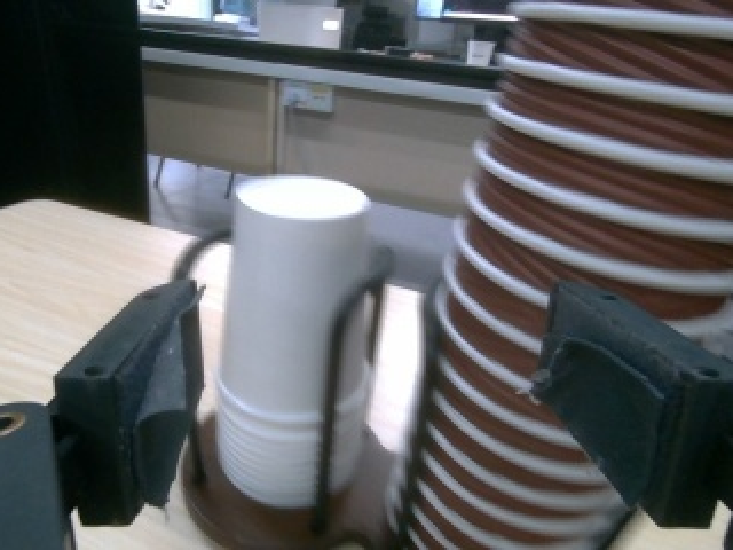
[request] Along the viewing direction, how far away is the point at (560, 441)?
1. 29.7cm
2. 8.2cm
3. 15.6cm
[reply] 3. 15.6cm
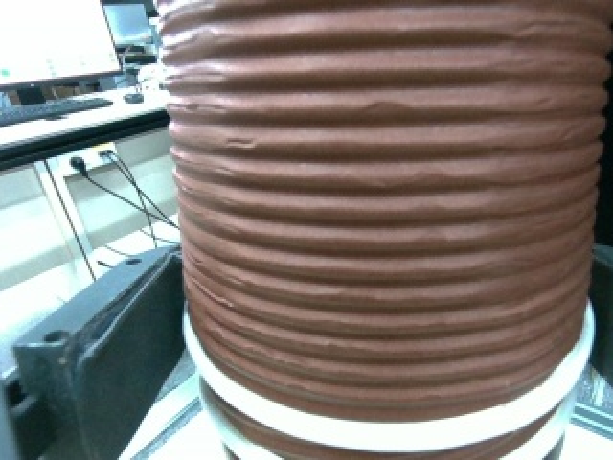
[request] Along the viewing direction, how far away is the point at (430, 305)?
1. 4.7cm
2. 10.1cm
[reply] 1. 4.7cm
